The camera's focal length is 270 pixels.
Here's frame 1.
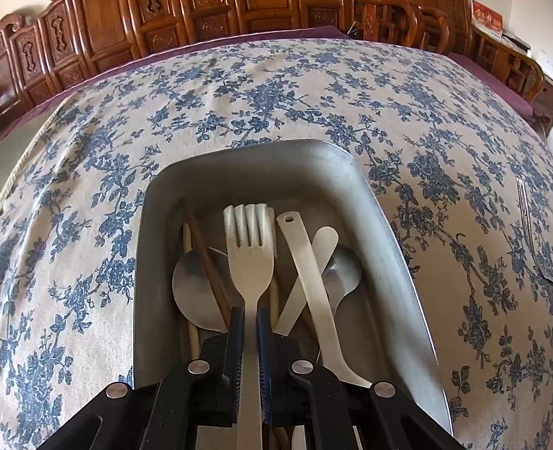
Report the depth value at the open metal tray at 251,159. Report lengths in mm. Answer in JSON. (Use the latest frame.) {"estimate_mm": 163}
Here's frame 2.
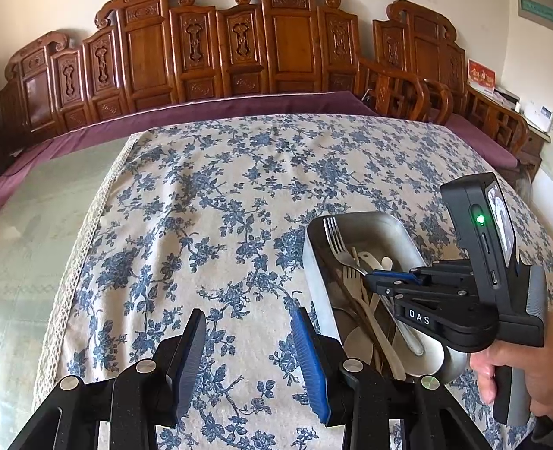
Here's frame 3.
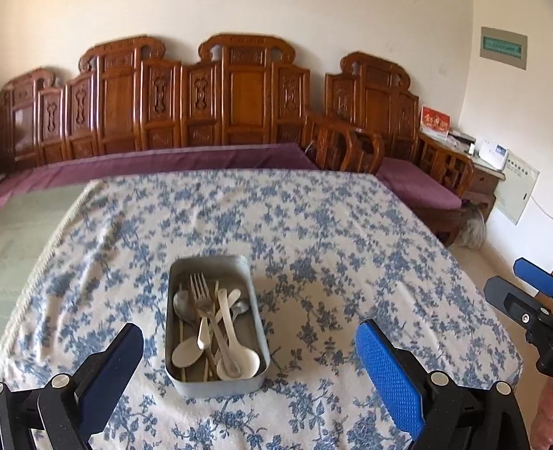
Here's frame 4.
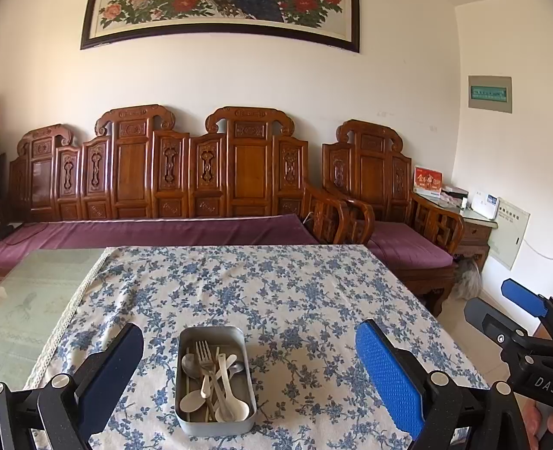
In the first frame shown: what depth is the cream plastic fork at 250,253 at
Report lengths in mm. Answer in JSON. {"estimate_mm": 147}
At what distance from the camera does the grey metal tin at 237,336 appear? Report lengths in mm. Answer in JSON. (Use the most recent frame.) {"estimate_mm": 484}
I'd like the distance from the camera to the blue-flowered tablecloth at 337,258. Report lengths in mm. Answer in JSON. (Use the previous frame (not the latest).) {"estimate_mm": 530}
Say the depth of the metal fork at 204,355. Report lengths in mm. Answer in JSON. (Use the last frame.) {"estimate_mm": 453}
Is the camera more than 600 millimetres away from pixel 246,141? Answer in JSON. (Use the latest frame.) {"estimate": true}
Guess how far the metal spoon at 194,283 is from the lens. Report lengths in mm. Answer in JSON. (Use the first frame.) {"estimate_mm": 147}
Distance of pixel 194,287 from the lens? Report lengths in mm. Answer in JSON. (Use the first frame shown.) {"estimate_mm": 146}
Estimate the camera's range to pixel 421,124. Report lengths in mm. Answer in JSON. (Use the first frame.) {"estimate_mm": 275}
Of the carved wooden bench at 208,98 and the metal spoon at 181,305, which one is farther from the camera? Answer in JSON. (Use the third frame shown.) {"estimate": "carved wooden bench"}
